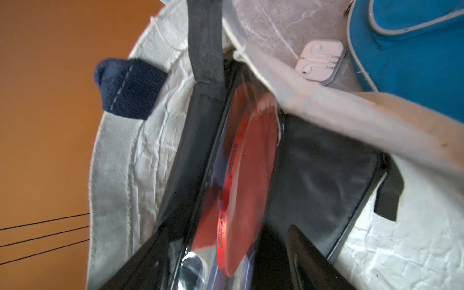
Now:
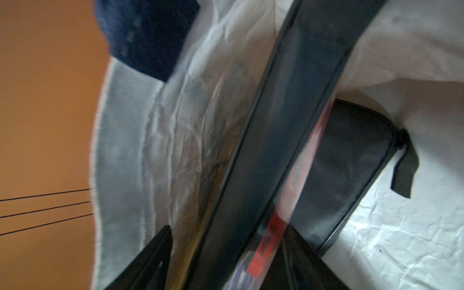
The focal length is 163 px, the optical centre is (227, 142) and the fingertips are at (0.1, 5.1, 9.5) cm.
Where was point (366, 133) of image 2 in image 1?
[353, 154]
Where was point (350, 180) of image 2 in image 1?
[342, 202]
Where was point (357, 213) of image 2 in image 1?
[353, 235]
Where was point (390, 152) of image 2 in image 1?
[378, 175]
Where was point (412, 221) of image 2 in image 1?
[405, 244]
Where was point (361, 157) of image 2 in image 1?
[350, 179]
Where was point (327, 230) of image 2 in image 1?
[324, 252]
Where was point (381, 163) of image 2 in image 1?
[369, 186]
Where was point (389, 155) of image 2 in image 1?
[376, 178]
